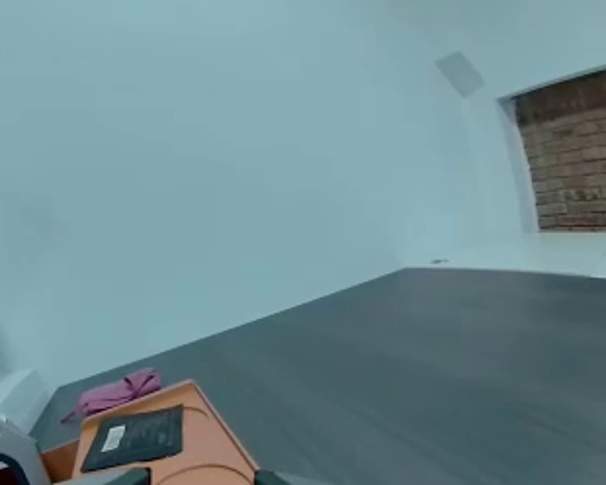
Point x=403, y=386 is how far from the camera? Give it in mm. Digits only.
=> 337
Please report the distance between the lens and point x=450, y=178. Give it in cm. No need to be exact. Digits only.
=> 124
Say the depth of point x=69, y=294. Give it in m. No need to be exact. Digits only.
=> 0.53
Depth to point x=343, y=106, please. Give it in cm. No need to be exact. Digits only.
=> 98
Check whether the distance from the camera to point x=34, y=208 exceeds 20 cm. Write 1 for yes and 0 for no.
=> 1
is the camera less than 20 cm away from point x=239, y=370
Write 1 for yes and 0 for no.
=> 0
